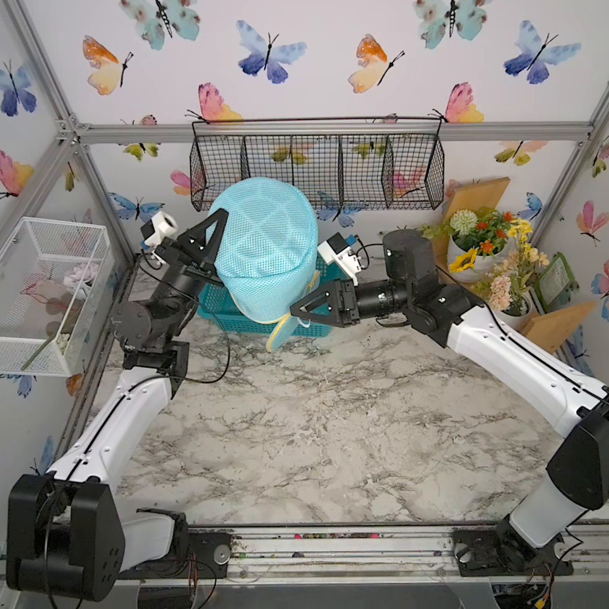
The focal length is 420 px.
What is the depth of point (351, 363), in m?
1.01
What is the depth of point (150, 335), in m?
0.53
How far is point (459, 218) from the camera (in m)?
1.00
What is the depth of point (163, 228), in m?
0.63
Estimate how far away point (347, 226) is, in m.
1.18
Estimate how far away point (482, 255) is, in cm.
97.7
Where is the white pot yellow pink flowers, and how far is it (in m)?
(506, 284), 0.870 m
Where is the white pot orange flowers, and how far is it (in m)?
(476, 239), 0.992 m
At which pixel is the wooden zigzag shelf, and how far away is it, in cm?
(485, 196), 99.9 cm
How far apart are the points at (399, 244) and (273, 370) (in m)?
0.52
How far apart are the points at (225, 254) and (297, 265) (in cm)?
10.2
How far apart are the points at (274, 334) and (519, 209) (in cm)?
83.7
